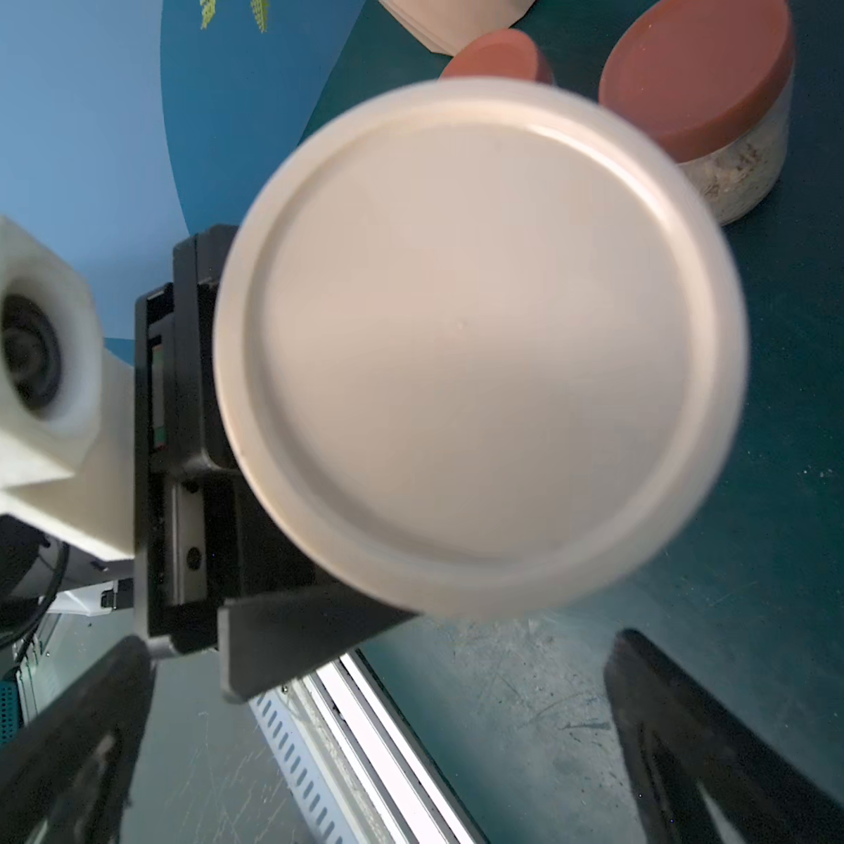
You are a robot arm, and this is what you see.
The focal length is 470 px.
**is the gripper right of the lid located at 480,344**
nope

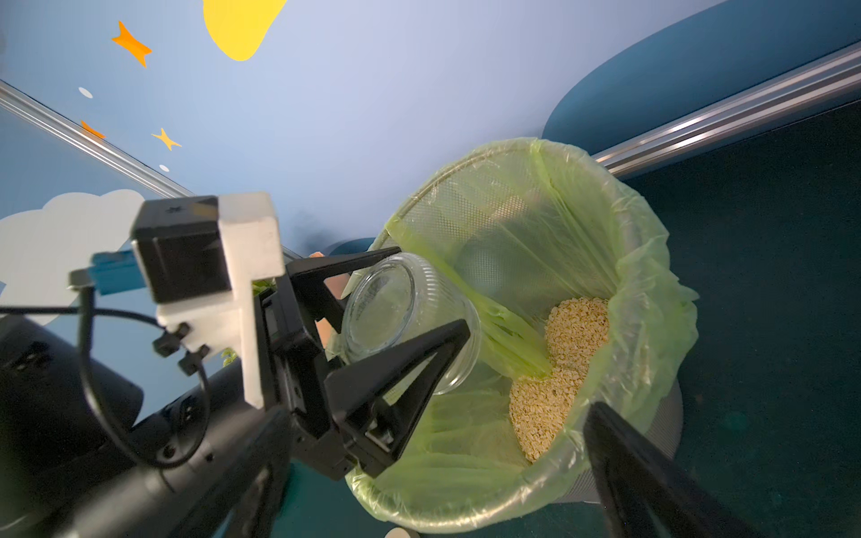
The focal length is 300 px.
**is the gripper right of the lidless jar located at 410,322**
yep

